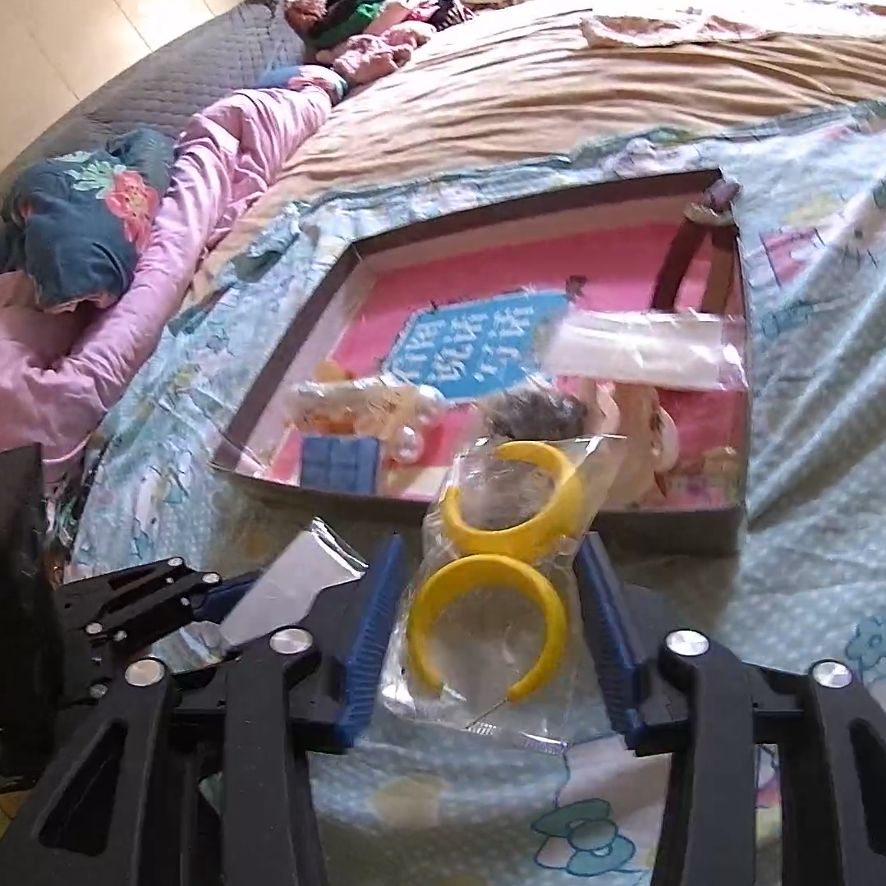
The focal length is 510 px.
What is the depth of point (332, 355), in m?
0.372
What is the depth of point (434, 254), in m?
0.387
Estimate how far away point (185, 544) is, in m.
0.314
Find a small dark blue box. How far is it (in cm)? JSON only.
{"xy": [335, 464], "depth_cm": 24.3}
